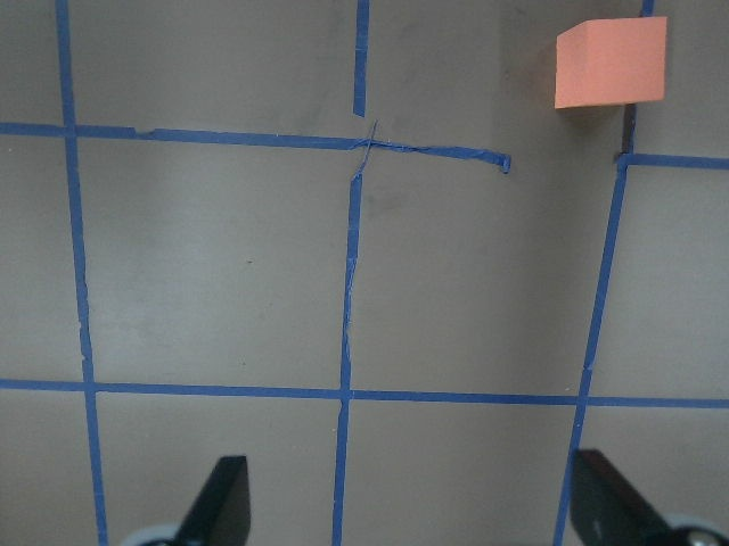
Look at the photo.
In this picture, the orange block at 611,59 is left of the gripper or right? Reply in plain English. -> Right.
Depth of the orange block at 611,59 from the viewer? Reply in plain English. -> 39.4 centimetres, roughly.
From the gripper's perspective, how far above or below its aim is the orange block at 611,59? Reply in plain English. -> Around 19.0 centimetres up, I think.
